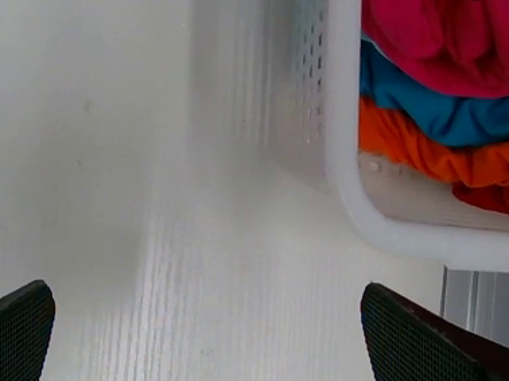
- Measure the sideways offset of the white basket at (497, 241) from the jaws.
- Right 125 mm
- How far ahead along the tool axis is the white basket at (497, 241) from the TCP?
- 60 mm
